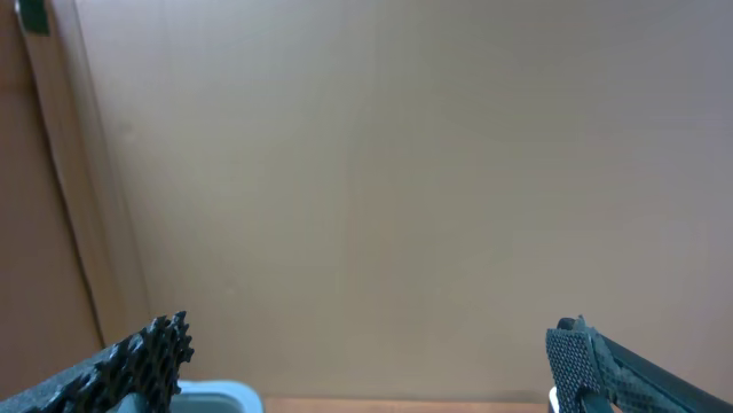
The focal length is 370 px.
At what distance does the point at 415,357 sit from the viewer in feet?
2.372

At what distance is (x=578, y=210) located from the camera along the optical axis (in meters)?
0.621

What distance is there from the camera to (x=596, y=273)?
643 mm

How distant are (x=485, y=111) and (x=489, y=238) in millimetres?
214

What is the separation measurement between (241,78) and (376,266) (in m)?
0.399

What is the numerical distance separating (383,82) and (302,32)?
14.9 centimetres

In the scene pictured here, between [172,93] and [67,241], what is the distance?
30.8cm

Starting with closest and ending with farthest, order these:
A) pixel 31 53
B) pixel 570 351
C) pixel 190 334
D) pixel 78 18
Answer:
pixel 570 351, pixel 31 53, pixel 78 18, pixel 190 334

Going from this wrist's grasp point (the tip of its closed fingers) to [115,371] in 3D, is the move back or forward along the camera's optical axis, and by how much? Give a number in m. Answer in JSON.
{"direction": "back", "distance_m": 0.024}

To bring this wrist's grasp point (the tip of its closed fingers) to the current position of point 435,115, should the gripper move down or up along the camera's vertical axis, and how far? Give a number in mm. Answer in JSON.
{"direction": "up", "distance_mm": 184}

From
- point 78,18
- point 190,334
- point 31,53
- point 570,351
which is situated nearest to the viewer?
point 570,351

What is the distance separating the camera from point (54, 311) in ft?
1.962

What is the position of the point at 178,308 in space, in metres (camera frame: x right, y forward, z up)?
(-0.385, 0.749, -0.203)

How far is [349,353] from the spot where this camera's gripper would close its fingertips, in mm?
689

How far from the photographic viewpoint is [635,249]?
62.6 centimetres

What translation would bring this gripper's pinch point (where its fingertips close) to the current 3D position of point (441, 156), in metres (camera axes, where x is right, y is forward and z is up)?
(0.124, 0.524, 0.119)

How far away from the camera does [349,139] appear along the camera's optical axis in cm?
62.5

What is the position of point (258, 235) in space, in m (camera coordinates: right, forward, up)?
(-0.203, 0.689, -0.052)

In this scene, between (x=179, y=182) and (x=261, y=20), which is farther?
(x=179, y=182)

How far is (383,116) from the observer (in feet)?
2.005

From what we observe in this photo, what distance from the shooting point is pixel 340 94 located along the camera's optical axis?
1.995ft

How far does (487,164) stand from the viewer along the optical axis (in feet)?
2.019

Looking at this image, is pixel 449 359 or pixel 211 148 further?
pixel 449 359

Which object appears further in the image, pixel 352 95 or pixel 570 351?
pixel 352 95

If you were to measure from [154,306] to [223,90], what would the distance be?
0.464 m

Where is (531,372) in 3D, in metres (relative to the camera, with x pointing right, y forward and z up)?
(0.315, 0.707, -0.315)

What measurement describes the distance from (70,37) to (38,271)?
0.387 meters
